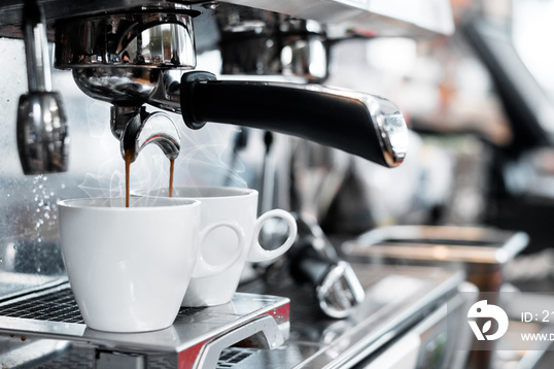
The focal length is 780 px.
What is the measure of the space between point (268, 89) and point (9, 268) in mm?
251

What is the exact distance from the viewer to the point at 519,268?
1469mm

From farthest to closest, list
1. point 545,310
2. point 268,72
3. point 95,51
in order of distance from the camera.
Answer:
1. point 545,310
2. point 268,72
3. point 95,51

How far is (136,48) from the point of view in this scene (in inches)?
18.9

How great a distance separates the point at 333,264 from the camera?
2.39 feet

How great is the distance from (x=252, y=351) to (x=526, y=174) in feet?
4.71

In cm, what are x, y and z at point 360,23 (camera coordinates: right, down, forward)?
(7, -13, 65)

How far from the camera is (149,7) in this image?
18.9 inches

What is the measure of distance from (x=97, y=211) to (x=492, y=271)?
0.62 m

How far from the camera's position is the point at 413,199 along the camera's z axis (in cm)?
164

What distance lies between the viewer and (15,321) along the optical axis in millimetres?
510

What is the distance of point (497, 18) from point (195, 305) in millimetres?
2761

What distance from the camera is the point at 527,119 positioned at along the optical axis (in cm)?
189

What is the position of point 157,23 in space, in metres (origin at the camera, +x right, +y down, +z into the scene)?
(-0.07, -0.10, 0.49)

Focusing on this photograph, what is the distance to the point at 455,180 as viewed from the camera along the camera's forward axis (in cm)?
176

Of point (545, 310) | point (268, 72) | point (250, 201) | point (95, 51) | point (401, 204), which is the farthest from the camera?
point (401, 204)

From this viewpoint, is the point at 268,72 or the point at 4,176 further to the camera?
the point at 268,72

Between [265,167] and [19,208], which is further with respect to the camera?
[265,167]

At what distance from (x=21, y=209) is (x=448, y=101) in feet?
7.06

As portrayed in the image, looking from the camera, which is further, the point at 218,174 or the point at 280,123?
the point at 218,174

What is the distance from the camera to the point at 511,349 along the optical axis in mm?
1017

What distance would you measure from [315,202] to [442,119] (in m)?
0.93

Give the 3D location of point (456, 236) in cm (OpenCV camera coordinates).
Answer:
(25, 7, 110)
